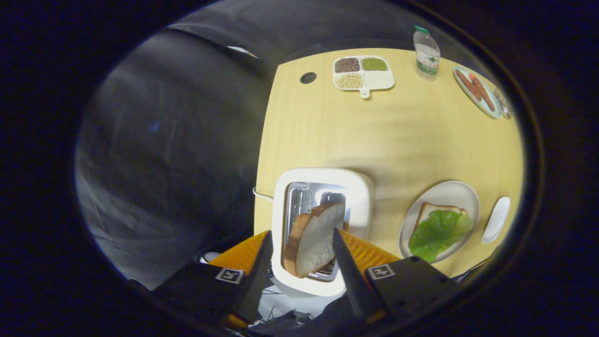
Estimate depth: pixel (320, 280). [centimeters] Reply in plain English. Depth: 16.9 centimetres.
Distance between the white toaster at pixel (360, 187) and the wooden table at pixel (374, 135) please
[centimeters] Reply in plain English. Best guess: 20.6 centimetres.
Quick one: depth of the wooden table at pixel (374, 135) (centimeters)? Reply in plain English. Around 29.9 centimetres.
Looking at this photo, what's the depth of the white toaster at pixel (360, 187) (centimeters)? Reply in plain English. The camera is 15.3 centimetres from the white toaster at pixel (360, 187).
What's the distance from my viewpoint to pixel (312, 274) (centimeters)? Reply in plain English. Approximately 17.7 centimetres.
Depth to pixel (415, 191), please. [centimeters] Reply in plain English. Its depth is about 25.1 centimetres.
